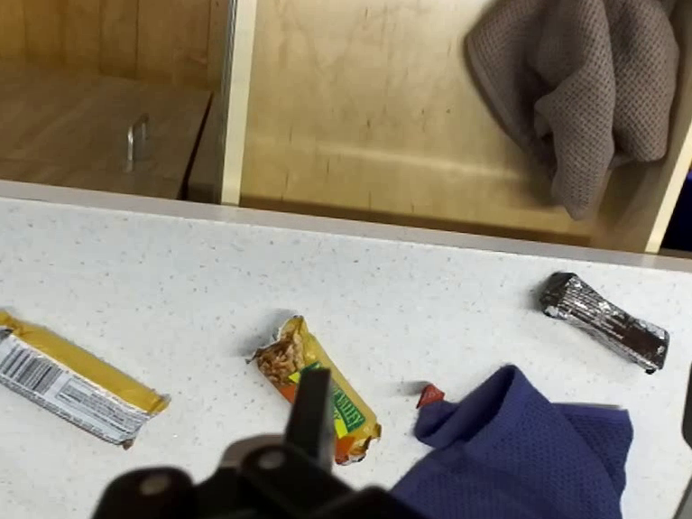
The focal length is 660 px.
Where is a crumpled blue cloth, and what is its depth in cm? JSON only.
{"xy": [535, 450], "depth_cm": 50.1}
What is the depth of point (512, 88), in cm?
55.2
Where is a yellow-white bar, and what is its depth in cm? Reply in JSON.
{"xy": [65, 379], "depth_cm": 42.1}
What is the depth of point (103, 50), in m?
1.124
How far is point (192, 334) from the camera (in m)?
0.452
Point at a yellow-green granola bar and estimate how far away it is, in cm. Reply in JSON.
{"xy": [349, 407], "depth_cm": 47.2}
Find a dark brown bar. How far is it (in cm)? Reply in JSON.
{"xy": [604, 321], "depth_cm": 47.8}
